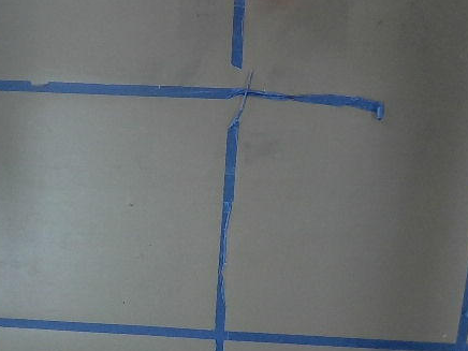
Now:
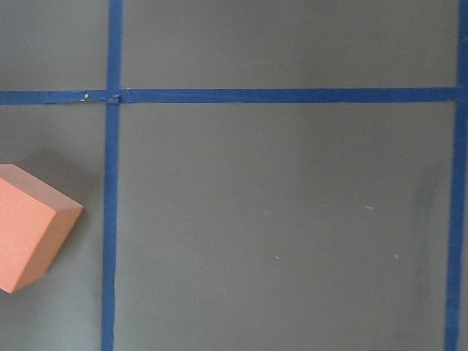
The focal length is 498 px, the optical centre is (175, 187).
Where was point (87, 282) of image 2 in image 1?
out of view
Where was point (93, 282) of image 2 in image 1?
out of view
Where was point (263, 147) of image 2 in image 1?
out of view
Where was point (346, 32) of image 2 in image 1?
out of view
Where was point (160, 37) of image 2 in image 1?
out of view
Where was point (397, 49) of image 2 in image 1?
out of view
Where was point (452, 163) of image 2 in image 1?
out of view
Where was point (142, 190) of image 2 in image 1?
out of view
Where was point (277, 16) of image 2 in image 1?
out of view
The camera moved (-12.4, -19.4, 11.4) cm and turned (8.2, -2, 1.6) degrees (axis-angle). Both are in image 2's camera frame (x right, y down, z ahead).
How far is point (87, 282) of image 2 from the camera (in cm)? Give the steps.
Match in image 1: out of view, so can't triangulate
Depth ≈ 36.7 cm
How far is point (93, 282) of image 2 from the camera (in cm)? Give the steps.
Match in image 1: out of view, so can't triangulate
Depth ≈ 36.7 cm
